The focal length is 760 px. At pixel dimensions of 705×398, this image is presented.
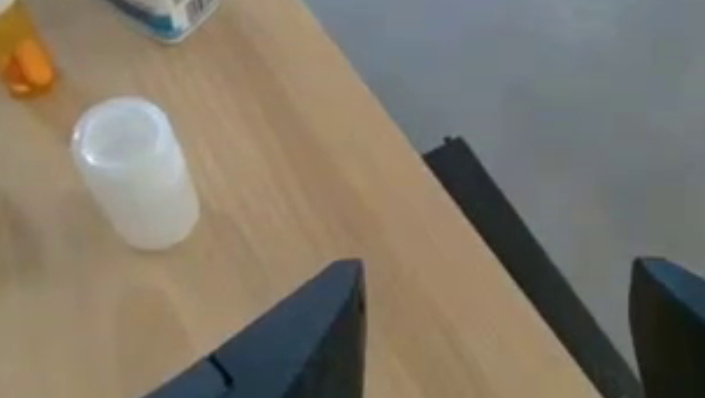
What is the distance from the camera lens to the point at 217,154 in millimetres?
317

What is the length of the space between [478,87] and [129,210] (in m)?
1.318

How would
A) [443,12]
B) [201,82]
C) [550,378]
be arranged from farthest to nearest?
1. [443,12]
2. [201,82]
3. [550,378]

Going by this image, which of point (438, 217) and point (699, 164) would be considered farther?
point (699, 164)

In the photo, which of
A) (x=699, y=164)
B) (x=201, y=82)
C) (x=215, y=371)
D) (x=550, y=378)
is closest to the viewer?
(x=215, y=371)

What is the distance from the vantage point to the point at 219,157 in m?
0.317

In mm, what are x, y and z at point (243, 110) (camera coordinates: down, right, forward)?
(-38, -46, 328)

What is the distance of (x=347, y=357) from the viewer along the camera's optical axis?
0.091m

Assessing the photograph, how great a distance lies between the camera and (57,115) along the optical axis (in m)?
0.328

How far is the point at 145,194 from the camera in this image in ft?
0.872

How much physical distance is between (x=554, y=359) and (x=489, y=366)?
1.02 inches

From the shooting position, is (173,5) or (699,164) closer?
(173,5)

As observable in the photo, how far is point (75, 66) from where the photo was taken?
33.9cm

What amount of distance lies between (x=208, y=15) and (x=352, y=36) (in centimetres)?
124.5

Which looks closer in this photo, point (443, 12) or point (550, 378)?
point (550, 378)

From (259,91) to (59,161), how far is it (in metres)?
0.085

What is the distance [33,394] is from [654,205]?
4.410 ft

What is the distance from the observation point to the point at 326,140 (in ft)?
1.060

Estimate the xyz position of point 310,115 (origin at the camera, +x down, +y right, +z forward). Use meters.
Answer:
(-0.036, -0.017, 0.329)

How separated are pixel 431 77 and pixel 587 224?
431 mm

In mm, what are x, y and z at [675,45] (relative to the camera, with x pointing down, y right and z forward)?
(-343, 725, 1602)

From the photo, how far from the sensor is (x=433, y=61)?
1550 mm

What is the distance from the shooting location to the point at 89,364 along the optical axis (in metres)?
0.282
